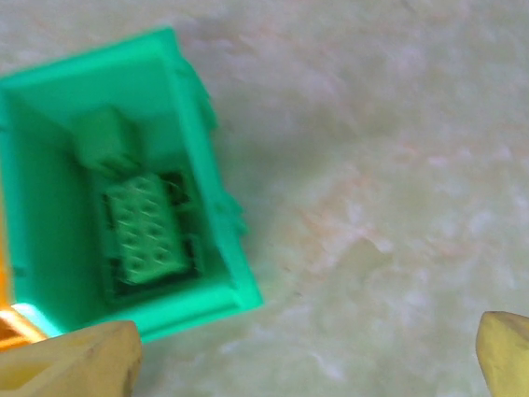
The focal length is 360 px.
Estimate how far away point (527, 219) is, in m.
0.265
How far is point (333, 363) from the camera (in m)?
0.249
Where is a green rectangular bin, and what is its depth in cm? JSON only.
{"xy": [79, 179], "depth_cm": 26.9}
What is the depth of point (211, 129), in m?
0.291
